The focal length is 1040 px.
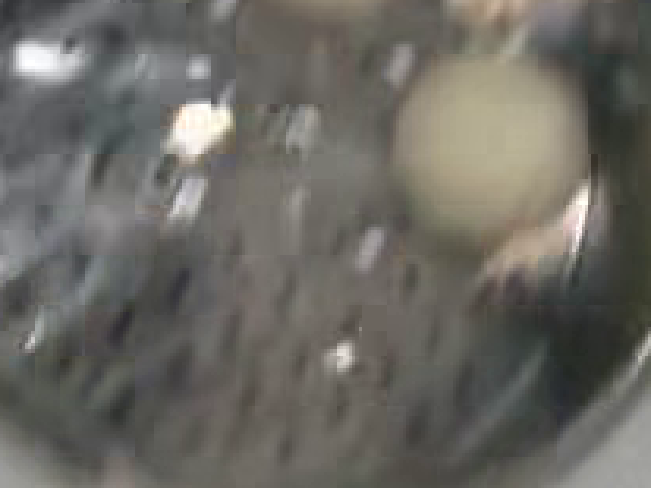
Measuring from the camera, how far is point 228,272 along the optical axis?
379 mm

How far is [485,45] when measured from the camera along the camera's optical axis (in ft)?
1.40

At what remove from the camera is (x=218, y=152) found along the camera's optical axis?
38.7 centimetres

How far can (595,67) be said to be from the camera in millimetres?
421

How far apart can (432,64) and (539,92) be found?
49mm

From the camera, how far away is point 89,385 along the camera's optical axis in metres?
0.35

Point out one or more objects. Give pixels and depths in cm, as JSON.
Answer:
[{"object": "steamer", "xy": [284, 130], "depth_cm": 39.9}]

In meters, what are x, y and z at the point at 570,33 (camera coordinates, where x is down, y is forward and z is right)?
(-0.081, 0.425, 0.095)

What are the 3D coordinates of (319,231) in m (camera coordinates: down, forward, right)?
(-0.004, 0.396, -0.003)

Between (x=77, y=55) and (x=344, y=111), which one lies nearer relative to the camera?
(x=77, y=55)

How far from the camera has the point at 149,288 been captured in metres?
0.37

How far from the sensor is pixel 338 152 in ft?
1.33

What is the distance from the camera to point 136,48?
0.38 m

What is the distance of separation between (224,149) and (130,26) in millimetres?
56

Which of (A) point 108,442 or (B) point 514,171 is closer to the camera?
(A) point 108,442

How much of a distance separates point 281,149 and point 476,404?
12.1 centimetres

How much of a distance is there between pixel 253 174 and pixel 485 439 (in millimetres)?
129
